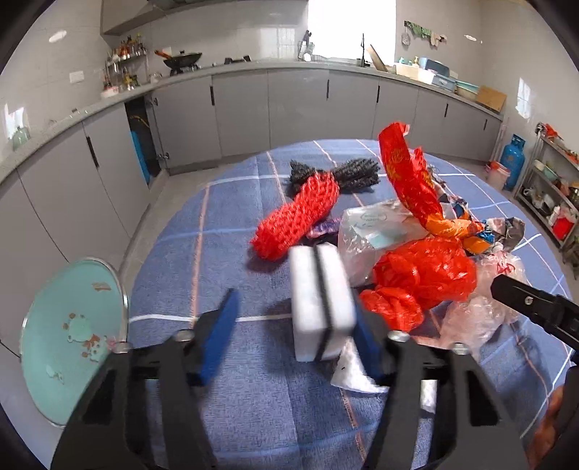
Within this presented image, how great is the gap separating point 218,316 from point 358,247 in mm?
100

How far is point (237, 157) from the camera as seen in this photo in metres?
1.622

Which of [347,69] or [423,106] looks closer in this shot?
[347,69]

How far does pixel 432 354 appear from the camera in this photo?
64 mm

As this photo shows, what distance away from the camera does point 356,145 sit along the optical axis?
0.378m

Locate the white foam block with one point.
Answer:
[317, 302]

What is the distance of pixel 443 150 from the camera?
182.7cm

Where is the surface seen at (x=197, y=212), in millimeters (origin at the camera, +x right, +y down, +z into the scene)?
(-101, -27, 227)

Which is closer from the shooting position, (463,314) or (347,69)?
(463,314)

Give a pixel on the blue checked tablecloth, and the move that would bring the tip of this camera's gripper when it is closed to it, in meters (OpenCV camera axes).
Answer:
(232, 416), offset (-0.032, 0.065, -0.038)

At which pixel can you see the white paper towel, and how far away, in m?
(349, 369), 0.109 m

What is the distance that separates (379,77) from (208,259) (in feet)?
6.069

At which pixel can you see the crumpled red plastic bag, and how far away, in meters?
[423,278], 0.117 meters

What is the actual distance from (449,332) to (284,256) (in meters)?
0.143

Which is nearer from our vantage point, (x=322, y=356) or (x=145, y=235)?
(x=322, y=356)

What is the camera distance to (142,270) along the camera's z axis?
0.570 ft

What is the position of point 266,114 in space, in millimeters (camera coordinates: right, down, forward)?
(-170, -885, 1429)

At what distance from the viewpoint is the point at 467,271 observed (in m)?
0.101

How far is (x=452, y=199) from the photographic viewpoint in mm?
245

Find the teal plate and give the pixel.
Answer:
(69,336)

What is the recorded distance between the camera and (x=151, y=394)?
0.291ft

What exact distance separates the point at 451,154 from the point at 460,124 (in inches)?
14.94
